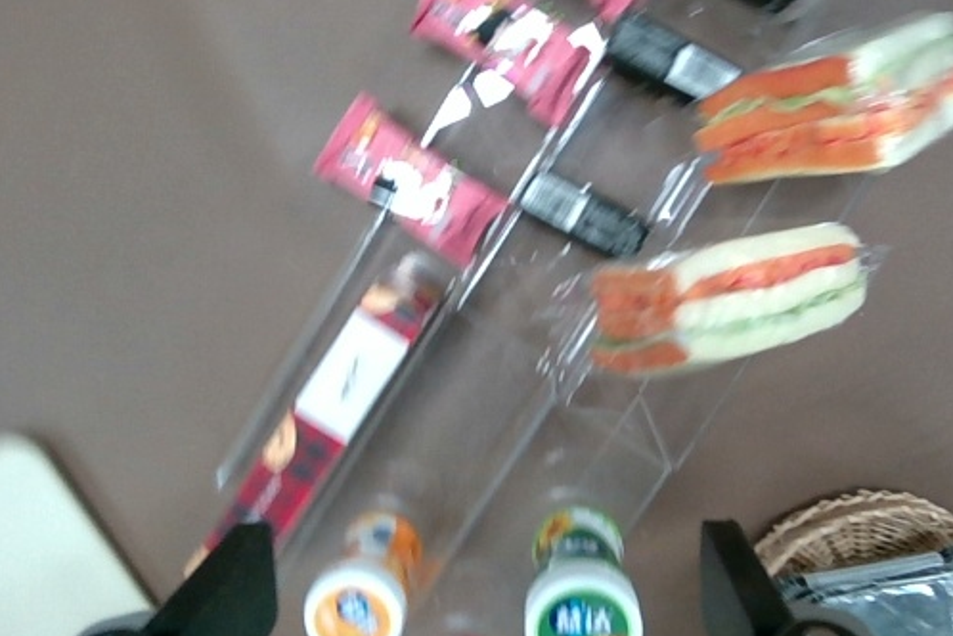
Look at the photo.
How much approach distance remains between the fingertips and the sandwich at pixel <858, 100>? Close to 5.9 inches.
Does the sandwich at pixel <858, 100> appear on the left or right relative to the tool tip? Right, that's it.
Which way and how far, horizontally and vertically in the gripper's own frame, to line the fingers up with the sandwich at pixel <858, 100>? It's 5.3 inches right and 4.1 inches up in the gripper's frame.
